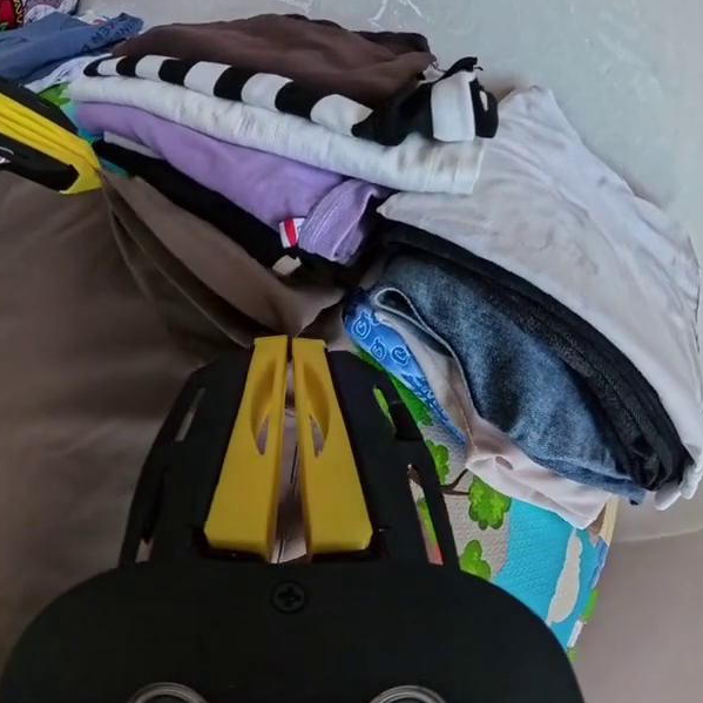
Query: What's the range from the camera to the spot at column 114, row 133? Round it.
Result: 26 centimetres from the camera.
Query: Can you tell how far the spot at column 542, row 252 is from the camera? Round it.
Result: 21 centimetres, roughly.
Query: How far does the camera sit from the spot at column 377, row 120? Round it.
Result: Depth: 20 centimetres.
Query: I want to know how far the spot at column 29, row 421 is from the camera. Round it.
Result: Close to 16 centimetres.
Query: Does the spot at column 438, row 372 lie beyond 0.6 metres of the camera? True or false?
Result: false
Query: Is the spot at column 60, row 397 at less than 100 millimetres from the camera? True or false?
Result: false
